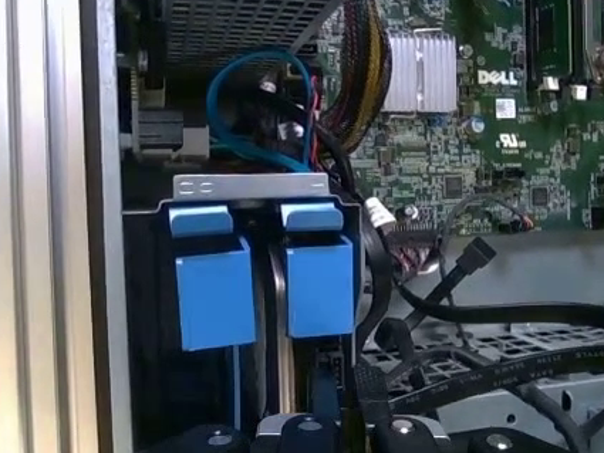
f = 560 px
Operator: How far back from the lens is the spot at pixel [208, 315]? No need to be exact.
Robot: 0.15 m
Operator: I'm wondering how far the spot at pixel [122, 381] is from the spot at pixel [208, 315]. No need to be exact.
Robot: 0.03 m
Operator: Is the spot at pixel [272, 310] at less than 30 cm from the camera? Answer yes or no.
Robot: yes
